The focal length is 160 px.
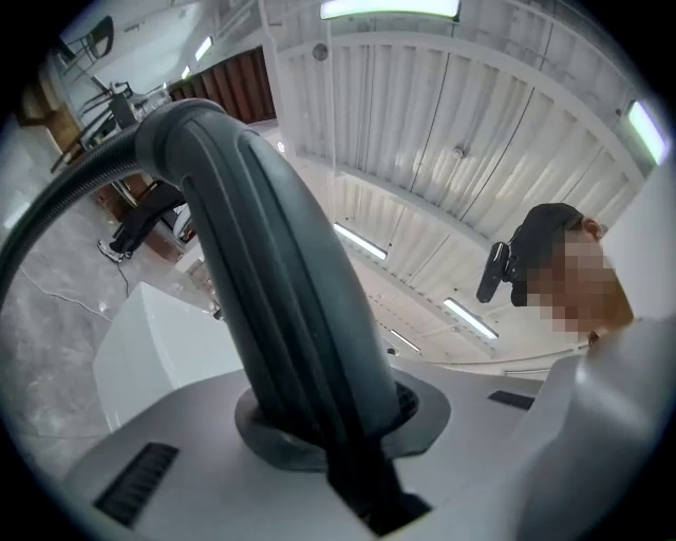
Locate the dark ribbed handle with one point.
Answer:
(286, 276)

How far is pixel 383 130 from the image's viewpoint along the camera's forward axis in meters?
1.42

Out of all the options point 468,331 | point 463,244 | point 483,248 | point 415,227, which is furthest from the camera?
point 468,331

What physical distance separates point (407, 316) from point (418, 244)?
8.405 ft

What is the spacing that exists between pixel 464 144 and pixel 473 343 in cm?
361.6

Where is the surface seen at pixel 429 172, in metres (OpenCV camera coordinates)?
(1.029, -1.115, 1.469)

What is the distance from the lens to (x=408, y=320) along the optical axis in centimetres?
433.3

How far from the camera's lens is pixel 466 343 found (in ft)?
9.89

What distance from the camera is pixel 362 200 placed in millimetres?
2484

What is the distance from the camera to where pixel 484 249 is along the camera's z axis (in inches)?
56.37

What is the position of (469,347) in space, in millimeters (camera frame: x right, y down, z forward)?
(3169, 1785, 2978)

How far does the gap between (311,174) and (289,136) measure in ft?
2.77

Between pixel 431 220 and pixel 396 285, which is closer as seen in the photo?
pixel 431 220

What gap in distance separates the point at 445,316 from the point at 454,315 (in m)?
0.20

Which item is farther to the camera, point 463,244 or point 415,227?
point 415,227

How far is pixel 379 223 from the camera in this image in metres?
2.61

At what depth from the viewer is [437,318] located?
2.99 meters

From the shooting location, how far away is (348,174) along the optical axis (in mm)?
2054
